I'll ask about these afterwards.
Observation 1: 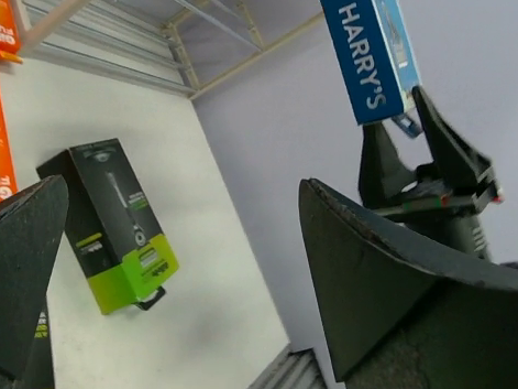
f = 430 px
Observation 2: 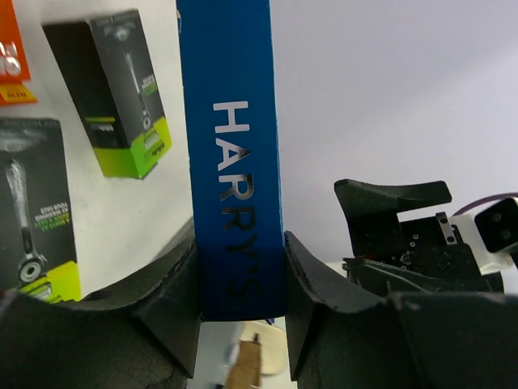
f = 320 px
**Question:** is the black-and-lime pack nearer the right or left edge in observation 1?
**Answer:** left

